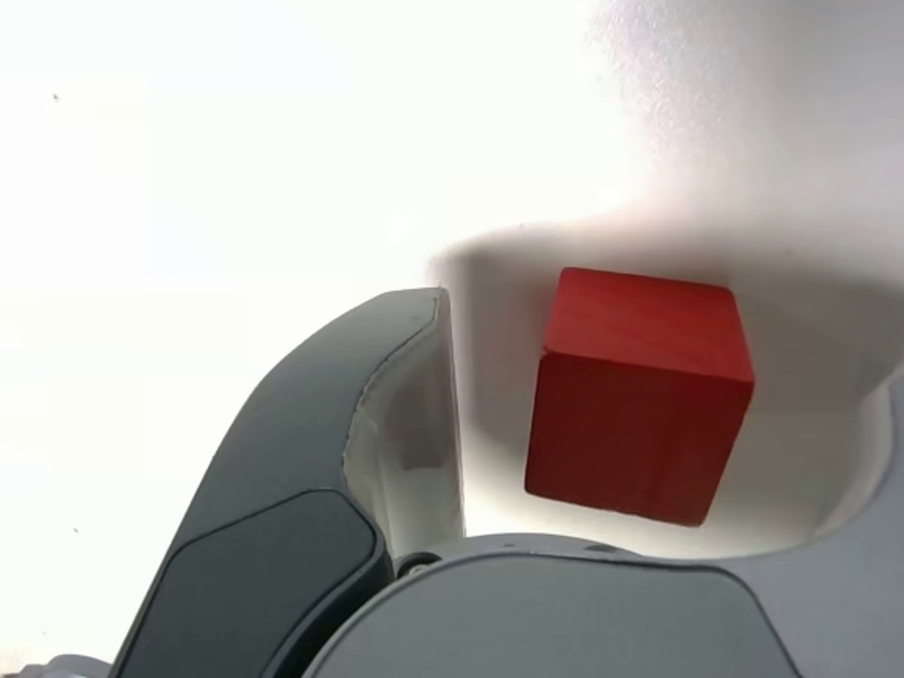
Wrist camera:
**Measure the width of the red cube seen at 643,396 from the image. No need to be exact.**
38 mm.

